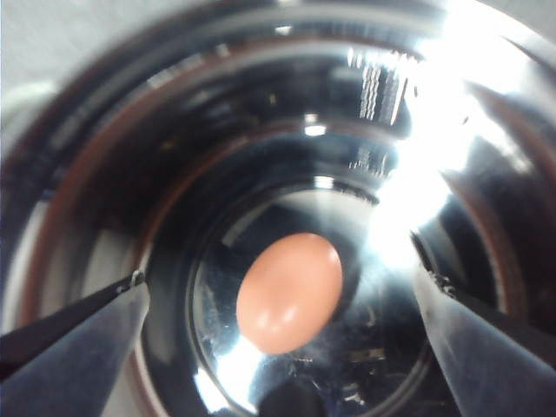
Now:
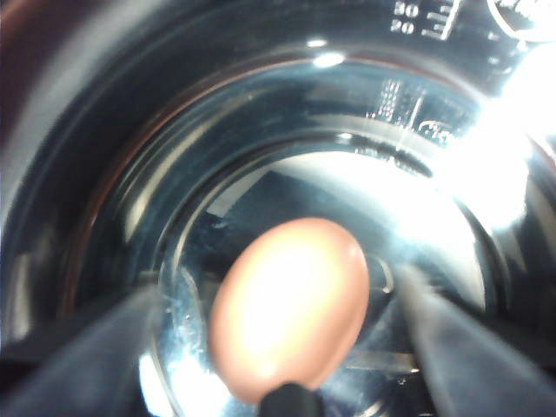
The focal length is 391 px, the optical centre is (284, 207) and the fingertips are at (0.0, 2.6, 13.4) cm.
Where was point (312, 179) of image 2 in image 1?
[303, 209]
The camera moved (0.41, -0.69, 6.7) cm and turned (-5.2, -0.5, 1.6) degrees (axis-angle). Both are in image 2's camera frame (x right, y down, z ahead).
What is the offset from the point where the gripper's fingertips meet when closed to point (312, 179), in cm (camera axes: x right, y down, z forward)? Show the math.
Match in image 1: (303, 209)
Lens distortion: small
With the camera's turn undone = (303, 209) rotated by (5.2, 0.5, -1.6) degrees = (306, 173)
Shift in x = 306 - 312 = -6 px, too small to triangulate
Depth: about 17.6 cm
Right of the camera = (x - centre x) * depth / focal length = (312 - 284) * 17.6 / 391 = 1.3 cm
Down from the camera = (y - centre y) * depth / focal length = (179 - 207) * 17.6 / 391 = -1.3 cm
Offset = (right, down, depth) - fingertips = (1.3, -1.3, 17.6) - (0.0, 2.6, 13.4) = (1.3, -3.9, 4.2) cm
Between the fingers? no
